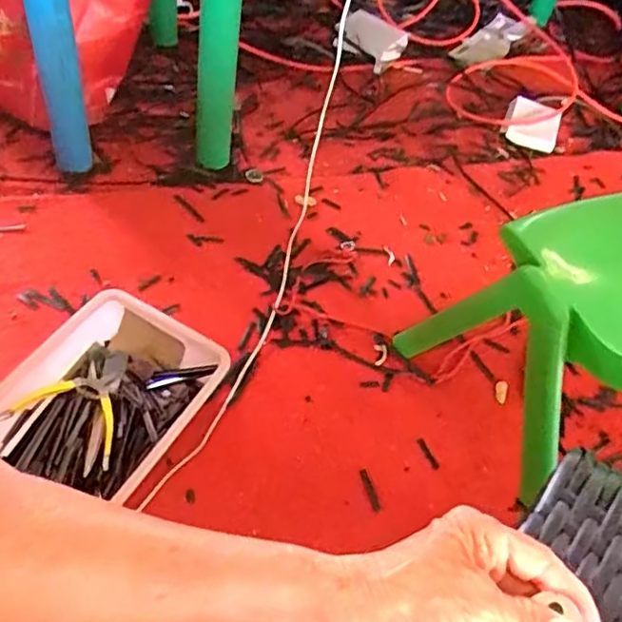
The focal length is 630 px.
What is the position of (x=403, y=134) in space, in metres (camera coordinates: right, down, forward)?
(0.199, -0.379, 1.362)

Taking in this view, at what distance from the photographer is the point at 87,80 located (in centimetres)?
124.1

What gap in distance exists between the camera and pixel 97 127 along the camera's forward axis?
123.5 cm

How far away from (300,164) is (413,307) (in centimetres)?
39.2

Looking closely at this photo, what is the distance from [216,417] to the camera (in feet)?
2.817

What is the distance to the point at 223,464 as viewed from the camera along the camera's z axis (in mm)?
837

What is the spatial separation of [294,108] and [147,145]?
347 mm

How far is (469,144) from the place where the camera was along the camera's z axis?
141.0cm

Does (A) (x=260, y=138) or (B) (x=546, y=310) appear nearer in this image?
(B) (x=546, y=310)

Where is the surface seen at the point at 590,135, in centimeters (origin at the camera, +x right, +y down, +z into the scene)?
(65.5, -41.2, 148.7)

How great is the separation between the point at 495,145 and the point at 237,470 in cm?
91.4

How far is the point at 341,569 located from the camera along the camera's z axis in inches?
11.60

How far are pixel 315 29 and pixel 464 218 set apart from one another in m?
0.813

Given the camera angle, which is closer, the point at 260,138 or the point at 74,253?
the point at 74,253

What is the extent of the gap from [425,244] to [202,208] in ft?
1.334

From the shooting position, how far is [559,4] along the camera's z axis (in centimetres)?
176.4

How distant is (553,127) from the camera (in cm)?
141.6

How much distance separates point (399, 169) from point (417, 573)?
107.6 cm

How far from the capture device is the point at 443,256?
3.754 ft

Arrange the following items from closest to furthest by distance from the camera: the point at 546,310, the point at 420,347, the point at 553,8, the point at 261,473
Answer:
the point at 546,310 < the point at 261,473 < the point at 420,347 < the point at 553,8

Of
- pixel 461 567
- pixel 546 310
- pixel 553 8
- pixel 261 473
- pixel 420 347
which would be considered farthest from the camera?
pixel 553 8

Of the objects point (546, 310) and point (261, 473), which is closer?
point (546, 310)

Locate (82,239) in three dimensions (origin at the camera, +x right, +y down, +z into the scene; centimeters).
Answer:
(-36.9, -11.6, 102.2)
